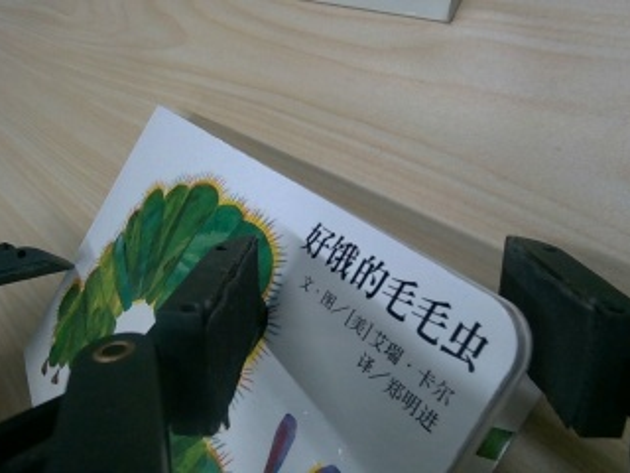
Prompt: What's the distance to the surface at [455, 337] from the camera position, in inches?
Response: 3.0 in

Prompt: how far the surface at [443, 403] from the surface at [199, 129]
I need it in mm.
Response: 143 mm

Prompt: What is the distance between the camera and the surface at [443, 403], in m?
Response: 0.090 m

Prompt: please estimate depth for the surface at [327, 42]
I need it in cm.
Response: 16.9 cm

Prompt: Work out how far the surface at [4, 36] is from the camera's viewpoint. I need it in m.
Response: 0.336 m

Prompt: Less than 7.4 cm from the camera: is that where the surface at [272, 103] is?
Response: No

